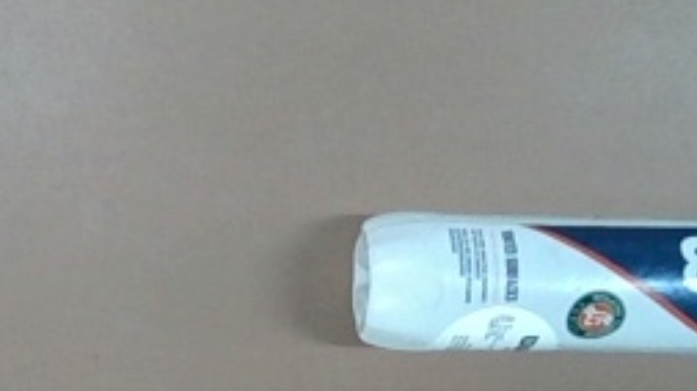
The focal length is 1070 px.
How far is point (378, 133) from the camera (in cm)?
60.5
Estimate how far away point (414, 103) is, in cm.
60.2
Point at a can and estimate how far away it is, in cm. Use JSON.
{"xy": [442, 279], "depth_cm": 54.7}
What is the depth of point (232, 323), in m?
0.623
